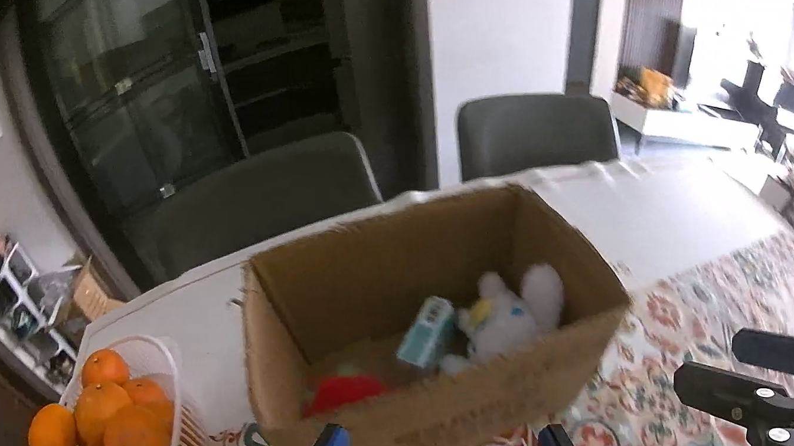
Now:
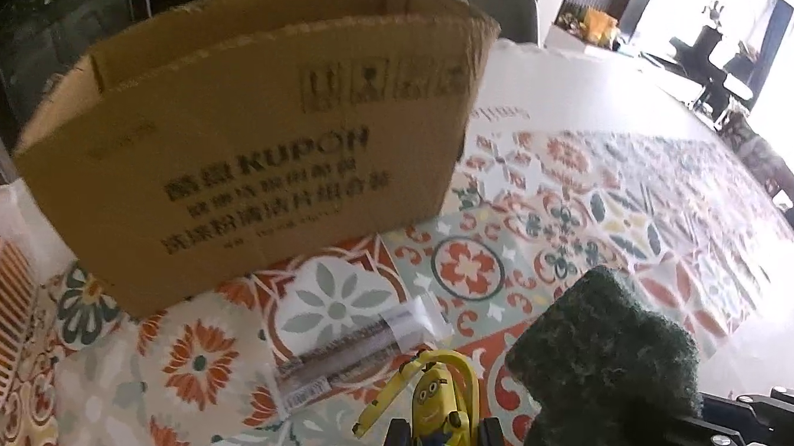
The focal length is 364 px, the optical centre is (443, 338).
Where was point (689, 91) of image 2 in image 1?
[748, 137]
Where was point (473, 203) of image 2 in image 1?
[596, 385]
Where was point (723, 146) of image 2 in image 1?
[789, 230]
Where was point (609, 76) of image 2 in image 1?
[688, 188]
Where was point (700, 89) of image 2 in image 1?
[756, 130]
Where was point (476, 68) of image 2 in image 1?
[614, 335]
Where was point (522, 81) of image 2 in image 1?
[617, 222]
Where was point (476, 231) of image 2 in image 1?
[599, 412]
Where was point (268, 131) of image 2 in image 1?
[475, 404]
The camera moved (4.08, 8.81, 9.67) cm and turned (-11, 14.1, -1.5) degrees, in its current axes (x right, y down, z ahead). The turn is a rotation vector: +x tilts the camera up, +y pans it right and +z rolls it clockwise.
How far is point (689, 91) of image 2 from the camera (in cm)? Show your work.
Match in image 1: (748, 137)
Lens distortion: too large to triangulate
Depth ~ 230.8 cm
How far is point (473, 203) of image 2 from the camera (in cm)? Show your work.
Match in image 1: (596, 385)
Lens distortion: too large to triangulate
Depth ~ 27.2 cm
